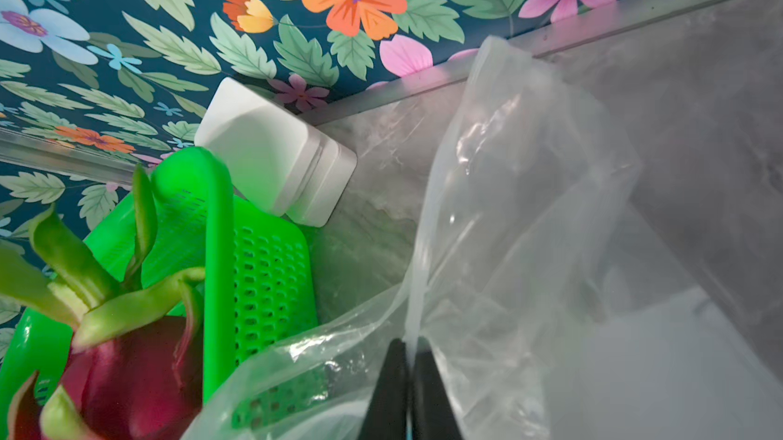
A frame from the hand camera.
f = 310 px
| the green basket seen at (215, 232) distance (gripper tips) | 0.119 meters |
